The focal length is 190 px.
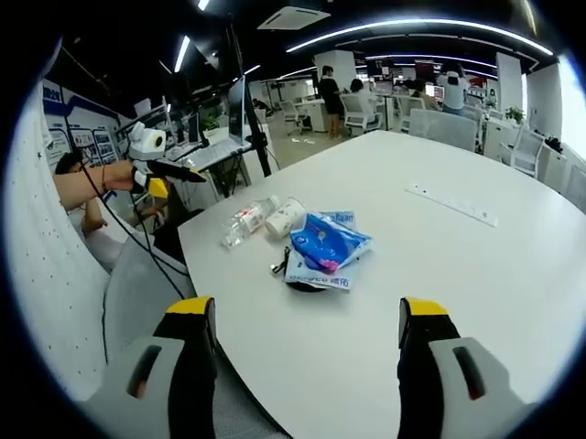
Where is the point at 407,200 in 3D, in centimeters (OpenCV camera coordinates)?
(27.4, -3.2, 45.5)

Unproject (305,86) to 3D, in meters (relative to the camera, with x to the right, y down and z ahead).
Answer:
(0.055, -3.781, 4.877)

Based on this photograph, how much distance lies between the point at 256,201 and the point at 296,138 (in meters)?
4.15

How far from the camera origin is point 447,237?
0.33 meters

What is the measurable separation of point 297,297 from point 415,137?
3.419 feet

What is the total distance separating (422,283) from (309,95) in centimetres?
580.9

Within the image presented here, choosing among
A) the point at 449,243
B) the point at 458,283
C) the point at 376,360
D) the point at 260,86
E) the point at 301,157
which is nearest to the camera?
the point at 376,360

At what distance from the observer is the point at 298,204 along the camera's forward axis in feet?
1.37

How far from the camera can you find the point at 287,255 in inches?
13.97

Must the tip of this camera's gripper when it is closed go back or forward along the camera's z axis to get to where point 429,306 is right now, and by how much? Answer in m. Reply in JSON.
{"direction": "back", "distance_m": 0.046}

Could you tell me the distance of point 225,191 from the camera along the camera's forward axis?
167.2 cm

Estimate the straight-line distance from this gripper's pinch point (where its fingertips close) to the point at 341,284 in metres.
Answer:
0.15

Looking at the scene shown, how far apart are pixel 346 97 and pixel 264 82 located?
3442mm

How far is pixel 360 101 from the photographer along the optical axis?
2466 mm

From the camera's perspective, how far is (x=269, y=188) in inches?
25.04

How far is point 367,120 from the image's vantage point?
102.13 inches

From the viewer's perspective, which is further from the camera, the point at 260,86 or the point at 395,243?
the point at 260,86

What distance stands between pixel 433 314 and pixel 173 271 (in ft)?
1.46

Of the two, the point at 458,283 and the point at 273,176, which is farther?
the point at 273,176

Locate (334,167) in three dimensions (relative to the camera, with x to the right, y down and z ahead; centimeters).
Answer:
(11.4, -16.5, 68.8)

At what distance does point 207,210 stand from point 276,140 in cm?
421.9

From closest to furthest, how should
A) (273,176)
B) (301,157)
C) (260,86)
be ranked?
(273,176)
(301,157)
(260,86)

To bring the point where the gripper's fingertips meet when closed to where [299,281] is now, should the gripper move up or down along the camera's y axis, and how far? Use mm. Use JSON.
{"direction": "down", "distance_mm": 44}

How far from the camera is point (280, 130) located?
4741 mm

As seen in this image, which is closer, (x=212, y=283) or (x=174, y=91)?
(x=212, y=283)

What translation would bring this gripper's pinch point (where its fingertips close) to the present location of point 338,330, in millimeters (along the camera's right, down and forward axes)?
(39, 116, 112)

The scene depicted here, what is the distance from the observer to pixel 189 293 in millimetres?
332
